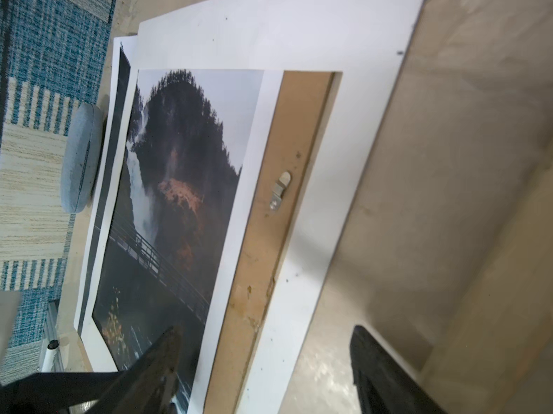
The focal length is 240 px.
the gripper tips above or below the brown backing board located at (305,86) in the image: below
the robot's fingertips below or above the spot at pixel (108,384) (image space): above
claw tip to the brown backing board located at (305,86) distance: 12.1cm
